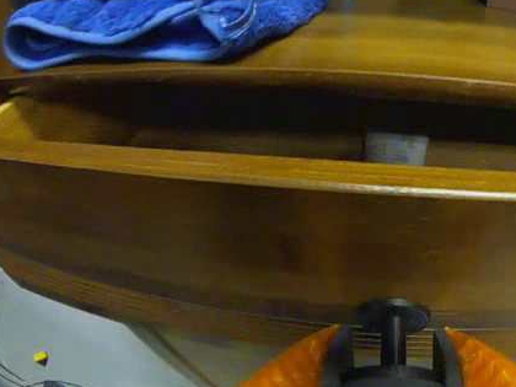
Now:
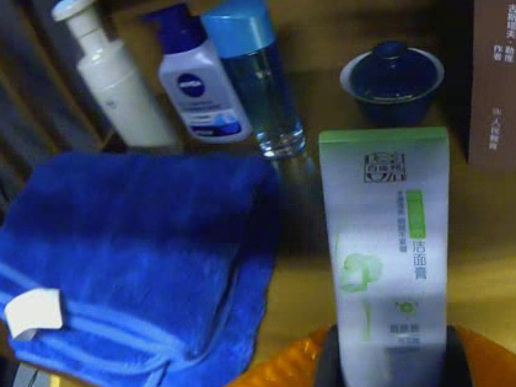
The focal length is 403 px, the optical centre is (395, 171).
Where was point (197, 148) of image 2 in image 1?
out of view
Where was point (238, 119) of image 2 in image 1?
out of view
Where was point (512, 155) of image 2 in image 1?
out of view
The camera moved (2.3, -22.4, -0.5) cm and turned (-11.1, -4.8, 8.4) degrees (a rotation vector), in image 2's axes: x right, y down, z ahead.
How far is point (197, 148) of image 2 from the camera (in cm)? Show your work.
Match in image 1: out of view, so can't triangulate
Depth by eye ≈ 32.9 cm
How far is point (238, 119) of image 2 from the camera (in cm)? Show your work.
Match in image 1: out of view, so can't triangulate
Depth by eye ≈ 30.8 cm
